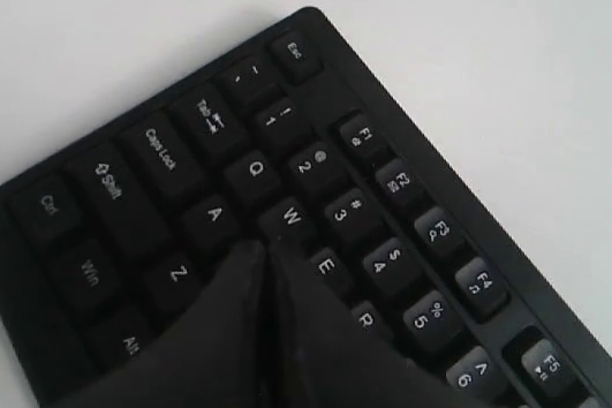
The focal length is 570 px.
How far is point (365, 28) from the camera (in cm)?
23.2
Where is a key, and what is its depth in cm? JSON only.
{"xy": [435, 324], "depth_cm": 16.8}
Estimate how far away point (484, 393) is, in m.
0.162
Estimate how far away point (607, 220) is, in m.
0.209
